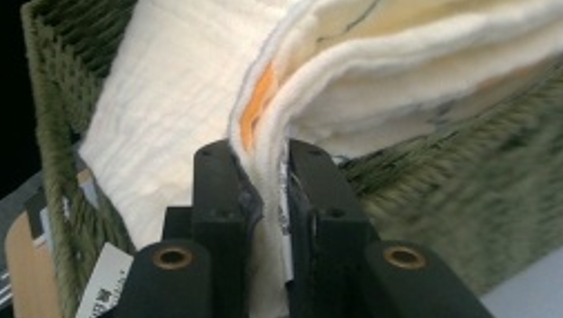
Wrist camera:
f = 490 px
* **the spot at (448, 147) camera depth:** 142 millimetres.
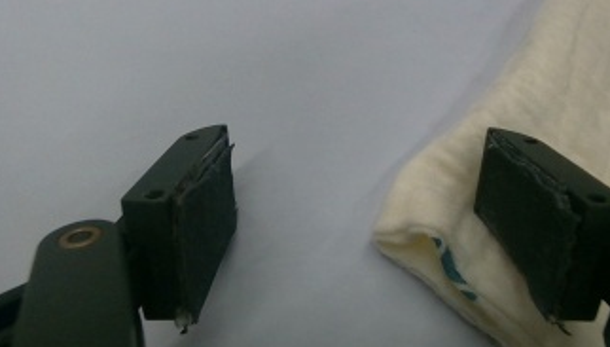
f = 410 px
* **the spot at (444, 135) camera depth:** 110 millimetres.
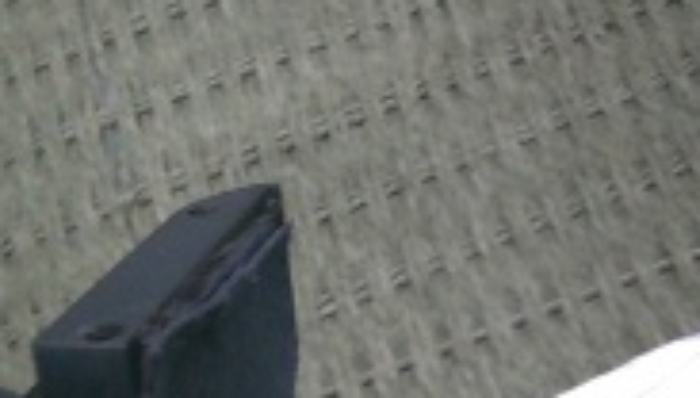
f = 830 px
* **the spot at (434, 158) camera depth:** 235 millimetres.
